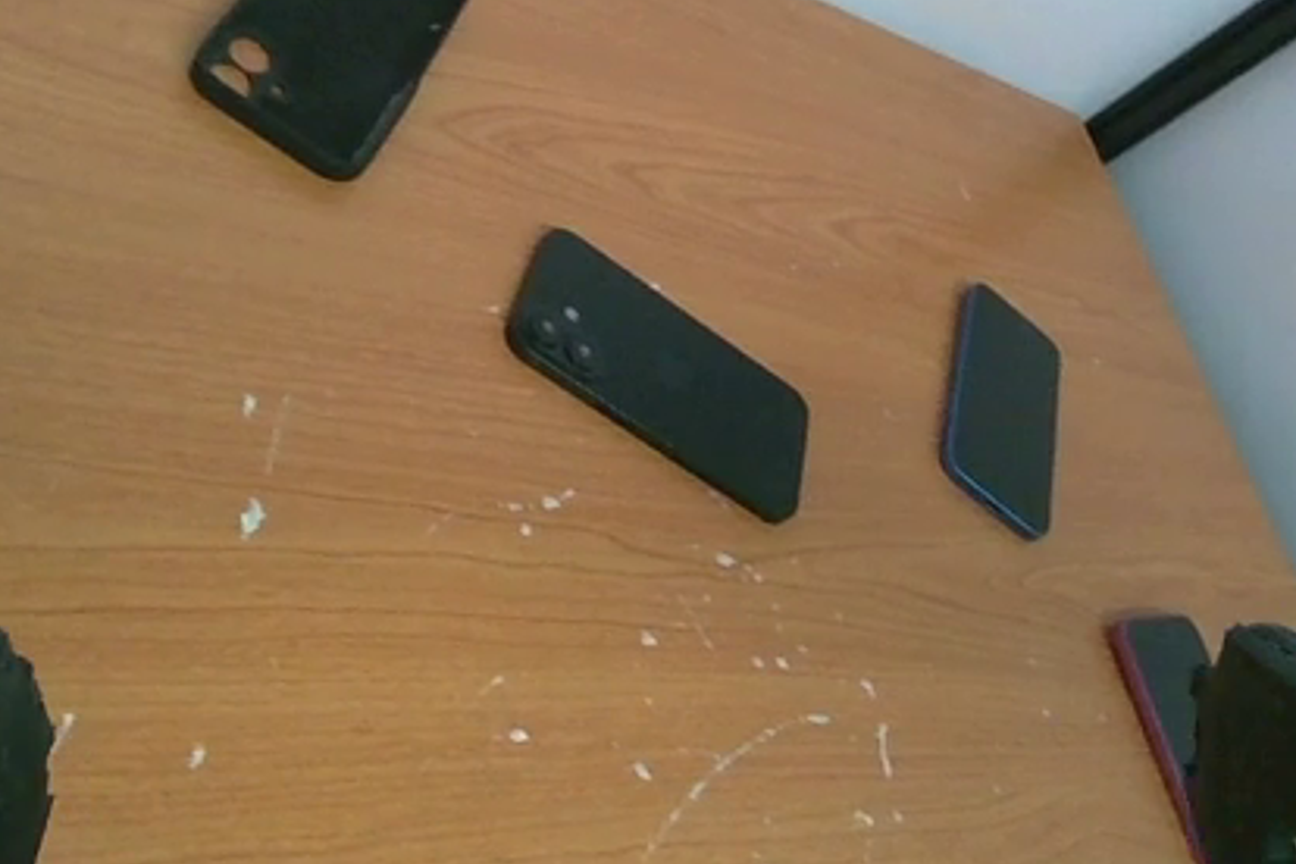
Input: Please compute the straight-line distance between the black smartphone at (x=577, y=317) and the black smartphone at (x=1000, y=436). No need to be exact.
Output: approx 26 centimetres
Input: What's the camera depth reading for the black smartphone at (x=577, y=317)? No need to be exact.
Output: Estimated at 49 centimetres.
